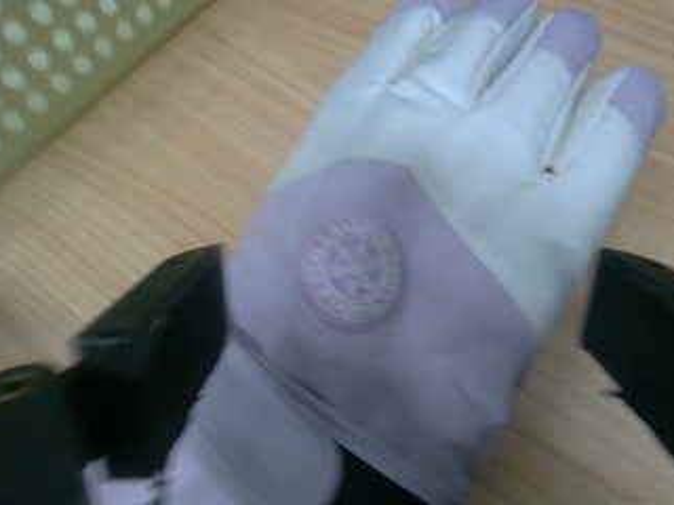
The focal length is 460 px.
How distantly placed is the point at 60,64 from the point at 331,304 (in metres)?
0.208

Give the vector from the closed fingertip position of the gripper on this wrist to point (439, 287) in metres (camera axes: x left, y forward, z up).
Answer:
(-0.013, 0.009, -0.003)

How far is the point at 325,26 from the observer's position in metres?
0.267

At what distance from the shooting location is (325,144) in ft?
0.471

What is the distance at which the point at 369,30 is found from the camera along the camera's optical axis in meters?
0.261

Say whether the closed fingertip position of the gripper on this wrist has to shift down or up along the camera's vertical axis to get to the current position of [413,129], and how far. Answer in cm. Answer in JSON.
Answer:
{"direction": "up", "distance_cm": 4.3}

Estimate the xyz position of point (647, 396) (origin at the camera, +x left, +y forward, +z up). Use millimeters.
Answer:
(-52, 74, -24)

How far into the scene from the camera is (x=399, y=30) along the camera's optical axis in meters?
0.164

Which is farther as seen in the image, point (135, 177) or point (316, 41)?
point (316, 41)

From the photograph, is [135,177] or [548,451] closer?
[548,451]

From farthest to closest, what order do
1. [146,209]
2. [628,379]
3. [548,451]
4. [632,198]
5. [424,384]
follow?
[146,209], [632,198], [548,451], [424,384], [628,379]

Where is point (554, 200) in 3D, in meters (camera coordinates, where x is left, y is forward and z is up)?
(-0.060, 0.124, 0.014)

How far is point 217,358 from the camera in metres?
0.090

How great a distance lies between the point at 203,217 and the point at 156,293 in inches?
5.98

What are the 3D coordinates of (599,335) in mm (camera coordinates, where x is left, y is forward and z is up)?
(-51, 87, -16)

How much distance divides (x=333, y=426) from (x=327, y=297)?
3.3cm

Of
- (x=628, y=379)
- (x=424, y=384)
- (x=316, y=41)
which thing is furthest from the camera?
(x=316, y=41)

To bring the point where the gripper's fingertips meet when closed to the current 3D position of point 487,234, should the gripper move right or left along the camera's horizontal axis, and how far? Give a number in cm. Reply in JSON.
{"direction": "right", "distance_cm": 2.7}

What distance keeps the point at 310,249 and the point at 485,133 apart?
0.060 m

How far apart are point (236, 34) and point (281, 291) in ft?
0.675

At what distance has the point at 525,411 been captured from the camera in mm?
167

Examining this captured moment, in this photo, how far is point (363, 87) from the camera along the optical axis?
0.150m

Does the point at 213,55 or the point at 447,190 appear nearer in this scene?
the point at 447,190

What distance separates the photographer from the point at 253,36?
10.64 inches

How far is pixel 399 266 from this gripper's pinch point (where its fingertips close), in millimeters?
11

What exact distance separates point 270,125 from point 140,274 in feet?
0.323

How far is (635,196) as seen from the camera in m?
0.197
